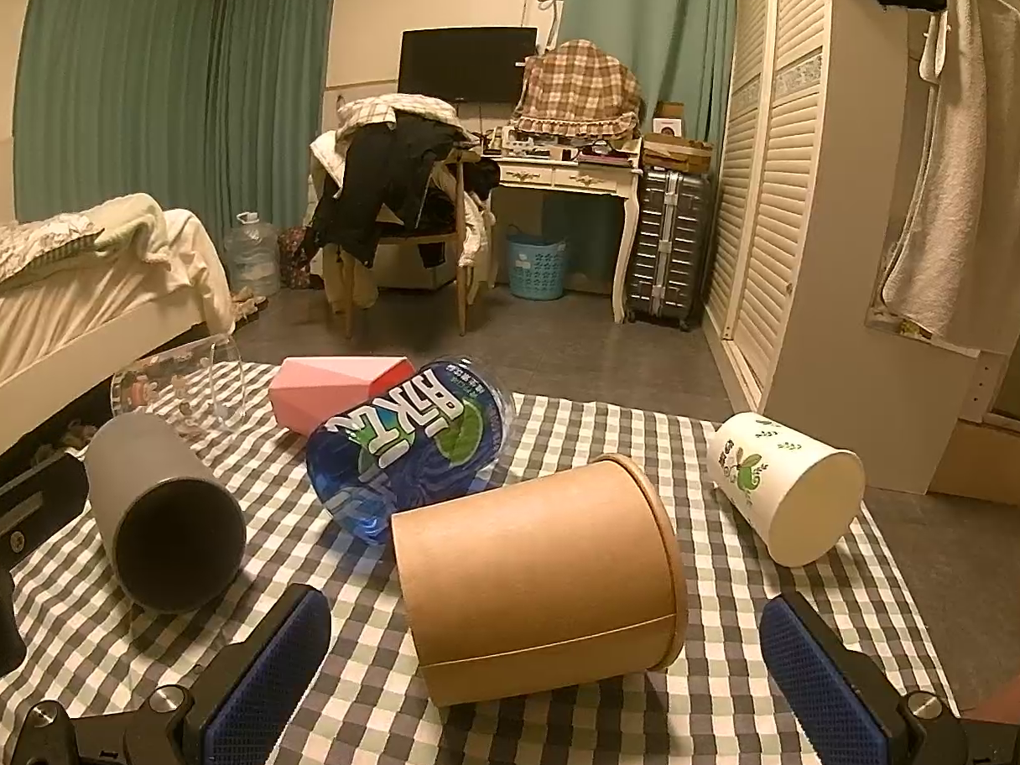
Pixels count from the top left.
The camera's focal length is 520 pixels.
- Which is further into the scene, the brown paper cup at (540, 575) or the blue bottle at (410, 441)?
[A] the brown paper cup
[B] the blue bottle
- B
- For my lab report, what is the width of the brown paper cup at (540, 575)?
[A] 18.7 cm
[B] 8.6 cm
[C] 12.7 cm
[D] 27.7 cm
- B
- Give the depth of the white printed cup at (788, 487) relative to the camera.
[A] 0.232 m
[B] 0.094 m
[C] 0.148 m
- A
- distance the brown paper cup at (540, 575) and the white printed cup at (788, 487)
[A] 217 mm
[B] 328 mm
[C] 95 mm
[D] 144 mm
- D
